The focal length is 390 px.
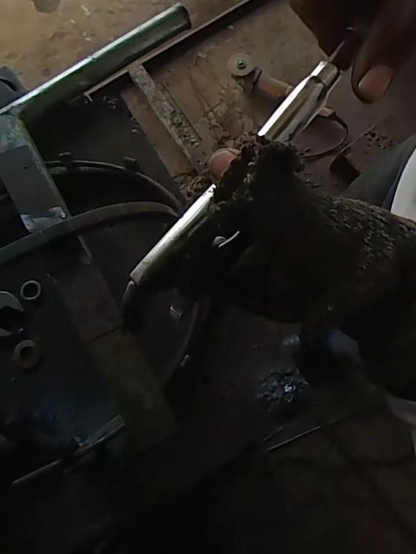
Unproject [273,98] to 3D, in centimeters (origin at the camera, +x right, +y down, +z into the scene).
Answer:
(21.5, -58.9, 127.7)

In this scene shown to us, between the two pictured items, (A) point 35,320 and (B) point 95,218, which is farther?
(A) point 35,320

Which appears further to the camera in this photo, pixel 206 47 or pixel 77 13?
pixel 77 13

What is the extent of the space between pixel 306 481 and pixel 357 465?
160mm

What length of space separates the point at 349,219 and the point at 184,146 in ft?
3.742

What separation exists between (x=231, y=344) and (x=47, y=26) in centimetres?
168.0

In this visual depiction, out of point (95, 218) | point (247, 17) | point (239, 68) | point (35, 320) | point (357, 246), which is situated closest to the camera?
point (357, 246)

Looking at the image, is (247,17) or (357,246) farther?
(247,17)

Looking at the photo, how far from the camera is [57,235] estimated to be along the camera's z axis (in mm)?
241

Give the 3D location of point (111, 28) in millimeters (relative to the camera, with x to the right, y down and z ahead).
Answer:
(-363, -931, 1454)

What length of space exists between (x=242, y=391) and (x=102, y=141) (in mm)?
263

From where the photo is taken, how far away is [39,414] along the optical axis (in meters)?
0.315

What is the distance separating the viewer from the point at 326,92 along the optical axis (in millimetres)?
184

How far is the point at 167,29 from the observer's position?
389mm

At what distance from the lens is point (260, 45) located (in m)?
1.349

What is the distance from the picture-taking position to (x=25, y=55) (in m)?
1.471

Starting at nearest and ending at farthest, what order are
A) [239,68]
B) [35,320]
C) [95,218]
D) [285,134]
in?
[285,134] → [95,218] → [35,320] → [239,68]

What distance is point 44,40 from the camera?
1467mm

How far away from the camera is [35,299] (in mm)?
344

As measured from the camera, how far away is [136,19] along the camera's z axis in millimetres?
1425

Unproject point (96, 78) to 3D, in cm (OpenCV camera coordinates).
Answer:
(-10.9, -19.5, 38.1)

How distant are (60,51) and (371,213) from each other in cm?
163.0

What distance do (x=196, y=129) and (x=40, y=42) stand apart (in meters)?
0.740
